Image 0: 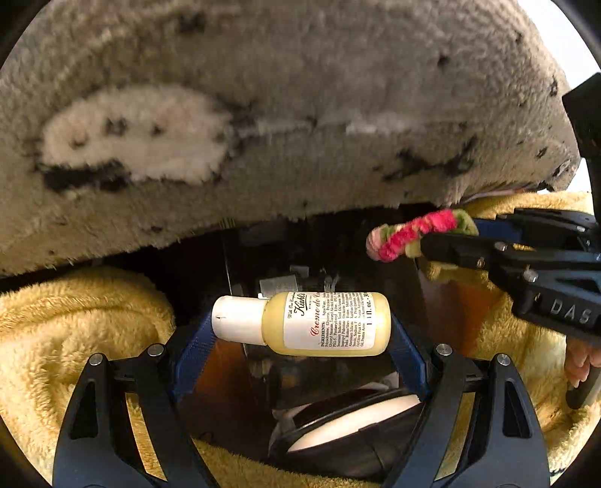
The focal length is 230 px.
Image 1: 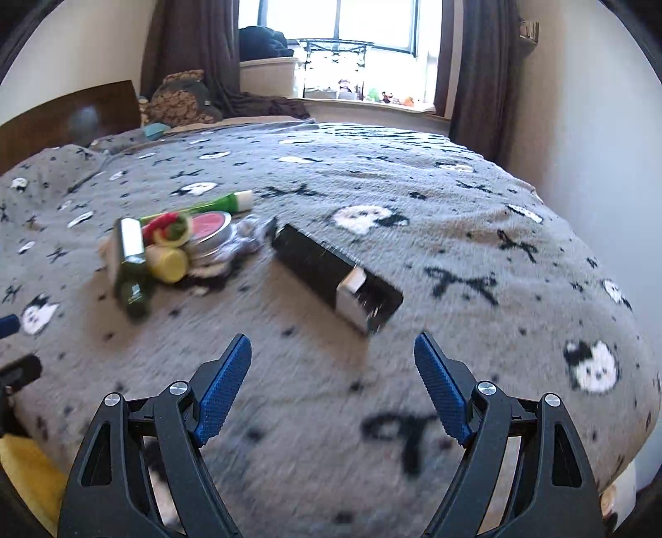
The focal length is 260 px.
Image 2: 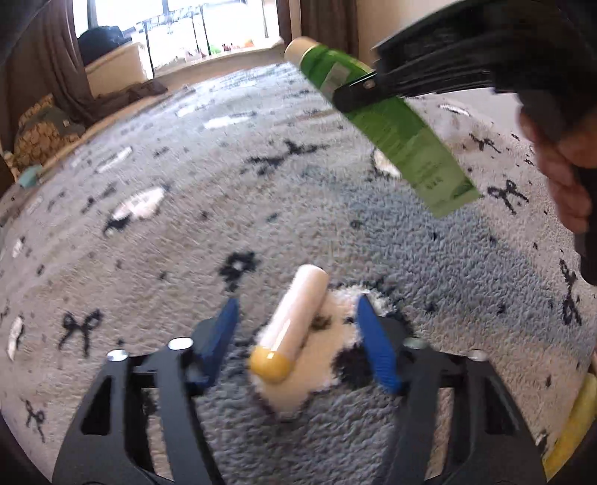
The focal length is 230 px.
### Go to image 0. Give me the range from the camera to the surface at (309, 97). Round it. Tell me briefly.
Close to 3 inches.

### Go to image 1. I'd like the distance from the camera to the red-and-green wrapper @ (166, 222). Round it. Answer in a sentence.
Its depth is about 8 inches.

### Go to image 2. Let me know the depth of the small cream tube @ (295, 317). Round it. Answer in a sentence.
Its depth is about 5 inches.

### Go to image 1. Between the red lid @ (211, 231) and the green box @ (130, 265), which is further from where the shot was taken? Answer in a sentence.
The more distant is the red lid.

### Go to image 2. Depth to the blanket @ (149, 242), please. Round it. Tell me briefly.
Roughly 7 inches.

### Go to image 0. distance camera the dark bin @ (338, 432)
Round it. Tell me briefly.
Around 8 inches.

